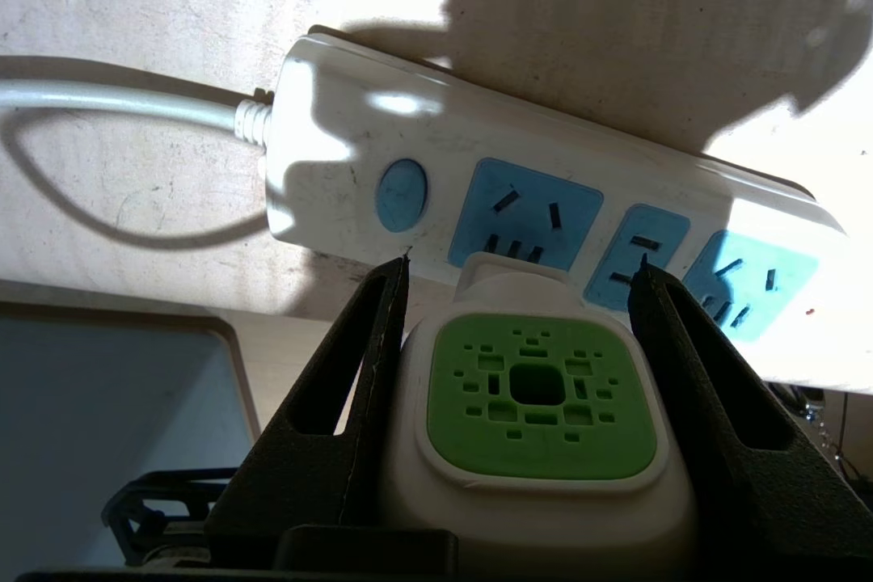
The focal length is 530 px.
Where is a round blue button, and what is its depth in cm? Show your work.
Pixel: (400, 196)
Opposite edges: (400, 159), (400, 232)
Apparent size = 232 - 159 = 73 px
Physical size ≈ 2.1 cm
Distance = focal length · physical size / apparent size = 530 · 2.1 / 73 = 15.2 cm
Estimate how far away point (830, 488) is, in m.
0.067
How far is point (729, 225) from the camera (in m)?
0.148
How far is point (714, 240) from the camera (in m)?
0.150
